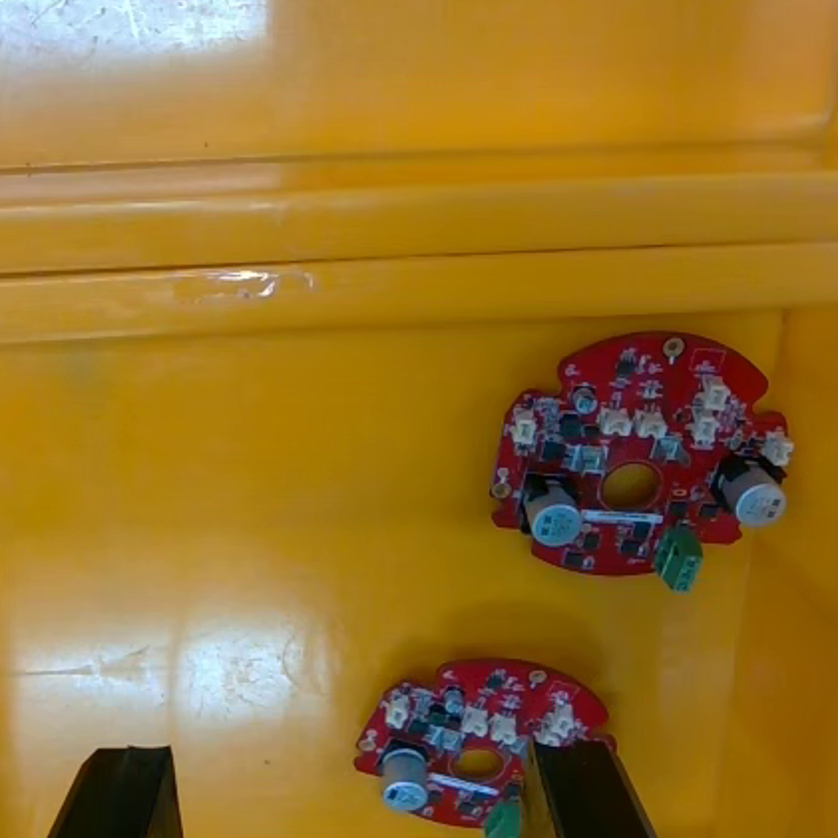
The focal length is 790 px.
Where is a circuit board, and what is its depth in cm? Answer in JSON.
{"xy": [675, 413], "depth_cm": 24.0}
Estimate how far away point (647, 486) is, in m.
0.258
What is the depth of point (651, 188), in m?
0.169
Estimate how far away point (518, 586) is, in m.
0.275
